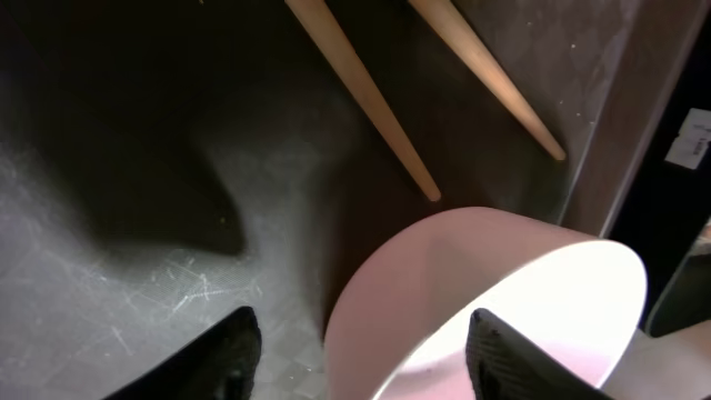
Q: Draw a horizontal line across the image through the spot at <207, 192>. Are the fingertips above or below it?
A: Below.
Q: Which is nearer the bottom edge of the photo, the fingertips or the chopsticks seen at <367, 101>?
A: The fingertips.
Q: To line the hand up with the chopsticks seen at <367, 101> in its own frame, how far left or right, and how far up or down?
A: Right: 3 millimetres / up: 53 millimetres.
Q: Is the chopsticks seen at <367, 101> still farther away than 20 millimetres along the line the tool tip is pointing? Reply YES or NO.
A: YES.
